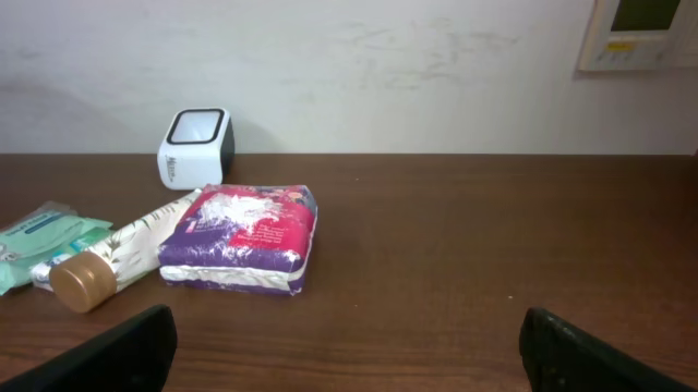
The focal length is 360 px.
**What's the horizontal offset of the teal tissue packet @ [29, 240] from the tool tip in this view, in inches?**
I'd say 12.1 in to the left.

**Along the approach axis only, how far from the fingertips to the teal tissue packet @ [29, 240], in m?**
0.216 m ahead.

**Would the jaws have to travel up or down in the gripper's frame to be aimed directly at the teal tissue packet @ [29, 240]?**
Move the gripper down.

